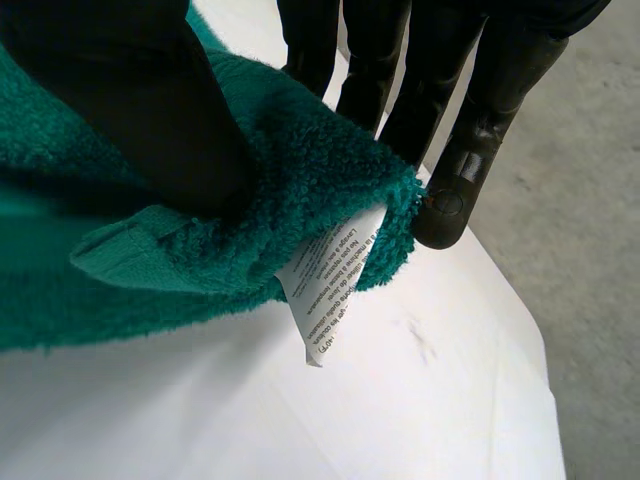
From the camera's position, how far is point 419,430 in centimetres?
27.3

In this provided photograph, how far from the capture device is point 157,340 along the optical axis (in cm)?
17.2

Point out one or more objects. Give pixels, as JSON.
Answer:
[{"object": "care label", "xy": [324, 290]}]

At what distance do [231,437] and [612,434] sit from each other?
2.607 feet

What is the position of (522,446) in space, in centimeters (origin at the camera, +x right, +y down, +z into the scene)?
(19.8, 20.2, 37.6)

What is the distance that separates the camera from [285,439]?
0.193 metres

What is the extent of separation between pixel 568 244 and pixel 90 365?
67.3 cm

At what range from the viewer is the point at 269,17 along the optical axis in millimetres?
493

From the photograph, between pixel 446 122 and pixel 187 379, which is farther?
pixel 446 122

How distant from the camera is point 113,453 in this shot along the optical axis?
0.139m

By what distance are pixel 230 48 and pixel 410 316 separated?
11.62 inches

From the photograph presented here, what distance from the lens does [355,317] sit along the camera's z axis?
0.943ft

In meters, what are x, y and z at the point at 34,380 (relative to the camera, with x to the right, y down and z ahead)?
(-0.096, 0.049, 0.133)

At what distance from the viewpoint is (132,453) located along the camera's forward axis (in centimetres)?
14.3

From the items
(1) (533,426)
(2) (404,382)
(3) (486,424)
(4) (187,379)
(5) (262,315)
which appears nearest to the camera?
(4) (187,379)

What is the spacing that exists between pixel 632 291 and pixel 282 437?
64.6 centimetres

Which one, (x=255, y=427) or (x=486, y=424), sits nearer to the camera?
(x=255, y=427)

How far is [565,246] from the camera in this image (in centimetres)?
61.8
